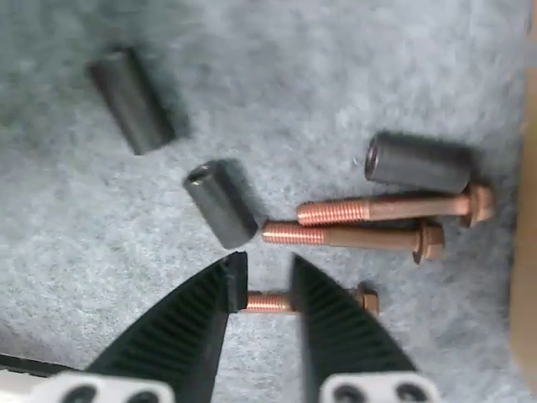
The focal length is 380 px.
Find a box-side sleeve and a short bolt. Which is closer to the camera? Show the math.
Box-side sleeve: pixel (418, 162), depth ≈ 13.4 cm
Short bolt: pixel (268, 300), depth ≈ 18.7 cm
Compare the depths: 13.4 < 18.7
Answer: box-side sleeve
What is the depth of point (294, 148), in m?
0.15
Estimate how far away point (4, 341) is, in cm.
22.9
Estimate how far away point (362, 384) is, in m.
0.07
